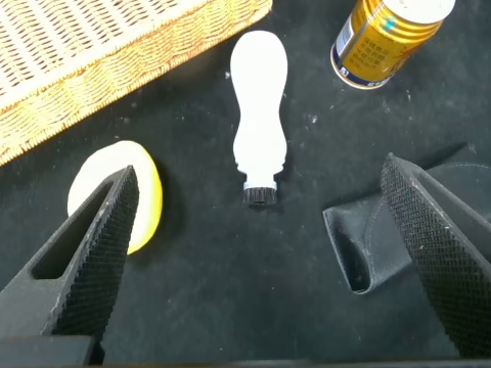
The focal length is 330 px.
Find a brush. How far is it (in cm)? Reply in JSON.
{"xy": [258, 92], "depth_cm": 27.9}
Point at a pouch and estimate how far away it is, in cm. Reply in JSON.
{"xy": [393, 245], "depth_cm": 24.9}
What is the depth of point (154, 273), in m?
0.27
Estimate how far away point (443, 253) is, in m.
0.09
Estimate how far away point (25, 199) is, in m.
0.27
